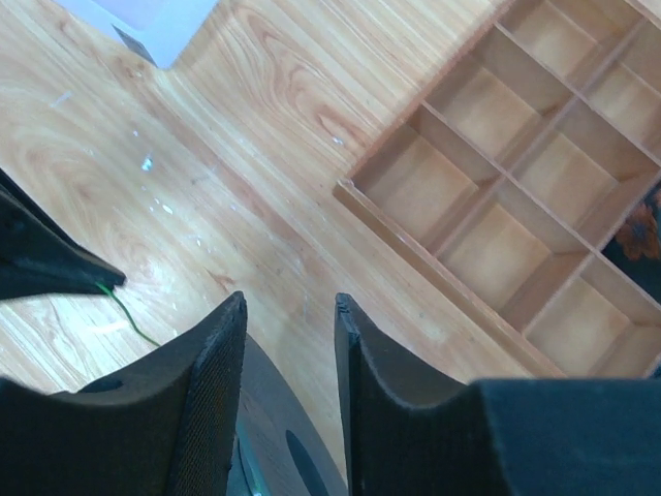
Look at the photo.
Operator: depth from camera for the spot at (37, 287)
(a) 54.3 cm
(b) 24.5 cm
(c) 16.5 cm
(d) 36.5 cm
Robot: c
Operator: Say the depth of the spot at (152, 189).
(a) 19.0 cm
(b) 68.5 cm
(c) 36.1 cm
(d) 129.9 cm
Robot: c
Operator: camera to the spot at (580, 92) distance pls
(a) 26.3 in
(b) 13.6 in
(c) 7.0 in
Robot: b
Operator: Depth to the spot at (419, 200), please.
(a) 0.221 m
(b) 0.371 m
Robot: b
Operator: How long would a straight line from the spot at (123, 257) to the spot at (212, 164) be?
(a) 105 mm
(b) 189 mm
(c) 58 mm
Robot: a
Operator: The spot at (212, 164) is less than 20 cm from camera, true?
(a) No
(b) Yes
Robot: a
